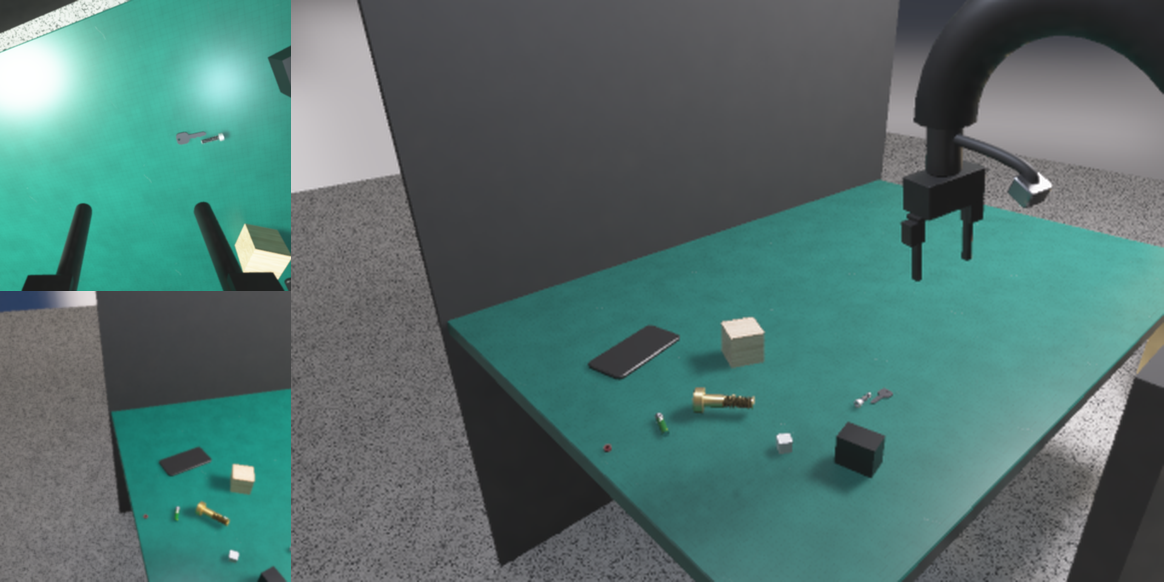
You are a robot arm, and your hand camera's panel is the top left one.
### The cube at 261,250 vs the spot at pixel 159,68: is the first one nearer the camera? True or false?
false

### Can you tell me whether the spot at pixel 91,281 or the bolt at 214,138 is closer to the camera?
the bolt at 214,138

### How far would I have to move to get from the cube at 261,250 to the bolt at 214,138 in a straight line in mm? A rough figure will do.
about 197 mm

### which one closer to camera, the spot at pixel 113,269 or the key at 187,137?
the key at 187,137

